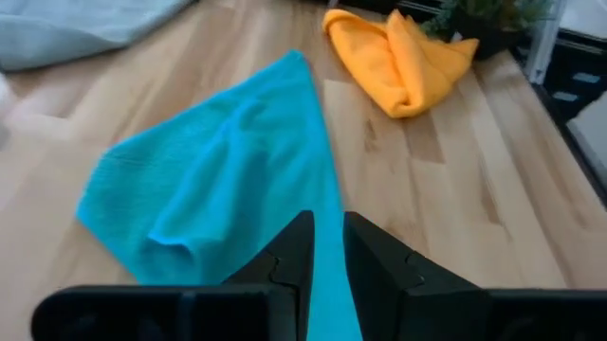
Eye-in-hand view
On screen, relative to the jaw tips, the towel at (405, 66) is higher.
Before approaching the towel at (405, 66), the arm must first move 4 inches to the right and 2 inches up.
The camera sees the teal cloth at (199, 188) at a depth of 10 inches.
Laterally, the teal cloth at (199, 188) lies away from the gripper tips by 4 inches to the left.
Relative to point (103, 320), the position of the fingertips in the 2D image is higher.
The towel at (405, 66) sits 14 inches from the camera.
